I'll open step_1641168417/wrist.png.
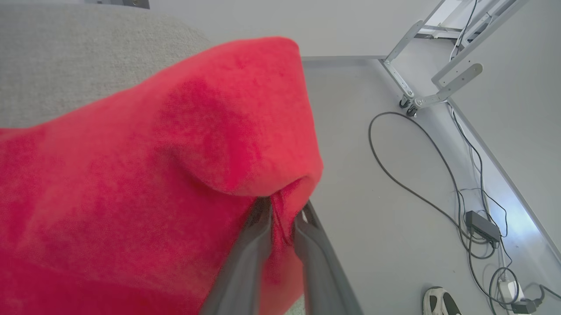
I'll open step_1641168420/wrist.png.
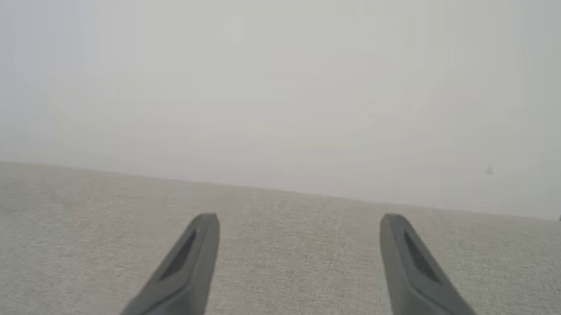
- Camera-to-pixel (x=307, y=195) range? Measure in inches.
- ~16.6in.
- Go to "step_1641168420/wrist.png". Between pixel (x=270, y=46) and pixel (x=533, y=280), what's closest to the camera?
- Pixel (x=533, y=280).
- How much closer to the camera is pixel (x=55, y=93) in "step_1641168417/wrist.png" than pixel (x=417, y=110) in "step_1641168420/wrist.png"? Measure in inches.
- 13.8in.
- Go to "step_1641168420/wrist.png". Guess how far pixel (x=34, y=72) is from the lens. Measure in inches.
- ~24.1in.
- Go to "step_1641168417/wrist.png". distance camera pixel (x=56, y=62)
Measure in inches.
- ~6.5in.
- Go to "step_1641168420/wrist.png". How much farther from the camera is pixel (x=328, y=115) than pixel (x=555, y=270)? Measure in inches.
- ~9.8in.
